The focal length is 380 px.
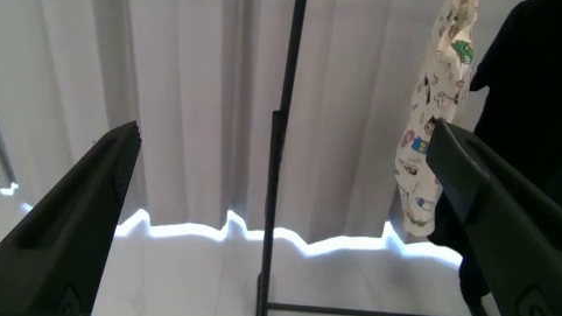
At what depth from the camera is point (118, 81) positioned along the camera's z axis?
3.589 ft

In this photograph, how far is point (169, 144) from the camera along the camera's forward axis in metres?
1.222

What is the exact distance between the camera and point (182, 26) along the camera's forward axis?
3.335ft

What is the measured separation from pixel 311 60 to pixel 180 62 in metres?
0.379

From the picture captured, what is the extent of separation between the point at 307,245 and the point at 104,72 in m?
0.902

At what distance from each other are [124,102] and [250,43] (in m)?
0.434

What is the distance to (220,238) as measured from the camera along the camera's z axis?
1.404 metres

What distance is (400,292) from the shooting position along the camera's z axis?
135.9 cm

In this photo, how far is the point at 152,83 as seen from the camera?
110.4 cm

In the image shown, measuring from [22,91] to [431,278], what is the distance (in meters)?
1.507

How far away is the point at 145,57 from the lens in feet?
3.475

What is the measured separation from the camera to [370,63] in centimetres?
106.7

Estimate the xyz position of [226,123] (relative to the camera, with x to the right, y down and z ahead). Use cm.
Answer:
(-17.4, -11.2, 120.0)

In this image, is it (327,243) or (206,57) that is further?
(327,243)

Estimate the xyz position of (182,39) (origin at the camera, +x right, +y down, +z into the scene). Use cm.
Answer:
(-27.7, -33.5, 103.7)

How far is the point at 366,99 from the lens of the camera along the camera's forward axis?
1.133m

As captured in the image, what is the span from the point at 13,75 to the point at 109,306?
2.466 feet

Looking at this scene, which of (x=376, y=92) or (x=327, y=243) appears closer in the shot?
(x=376, y=92)

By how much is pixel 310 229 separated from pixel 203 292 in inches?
16.67

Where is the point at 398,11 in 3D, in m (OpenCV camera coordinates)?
(0.304, -0.383, 0.991)
